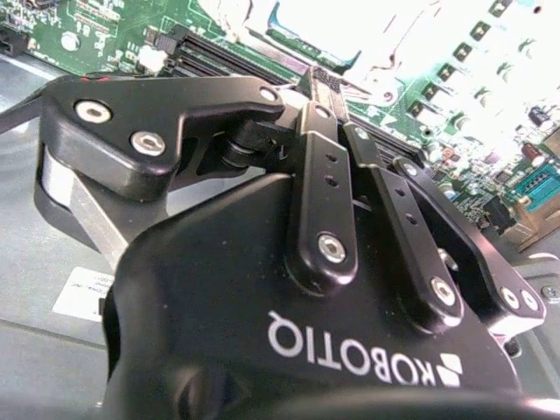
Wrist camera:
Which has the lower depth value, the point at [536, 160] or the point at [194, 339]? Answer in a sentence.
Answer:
In the depth comparison of the point at [536, 160] and the point at [194, 339], the closer one is the point at [194, 339].
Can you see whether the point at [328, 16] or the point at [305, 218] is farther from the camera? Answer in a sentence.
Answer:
Of the point at [328, 16] and the point at [305, 218], the one with the larger depth is the point at [328, 16].
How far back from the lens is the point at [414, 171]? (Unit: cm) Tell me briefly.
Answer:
The depth of the point at [414, 171] is 13.0 centimetres.
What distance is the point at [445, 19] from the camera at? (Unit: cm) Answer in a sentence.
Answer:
The distance from the camera to the point at [445, 19] is 14.2 centimetres.
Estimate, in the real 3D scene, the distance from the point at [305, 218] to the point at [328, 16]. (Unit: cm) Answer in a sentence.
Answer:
Taking depth into account, the point at [305, 218] and the point at [328, 16] are 10.1 centimetres apart.
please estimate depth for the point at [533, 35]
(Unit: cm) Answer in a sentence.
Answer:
The camera sees the point at [533, 35] at a depth of 14.7 centimetres.
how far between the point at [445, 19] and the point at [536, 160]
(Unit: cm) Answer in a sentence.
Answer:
Measured point to point, the point at [445, 19] and the point at [536, 160] are 9.2 centimetres apart.
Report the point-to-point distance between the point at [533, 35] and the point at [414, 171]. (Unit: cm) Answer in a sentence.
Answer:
The estimated distance from the point at [414, 171] to the point at [533, 35] is 8.5 centimetres.
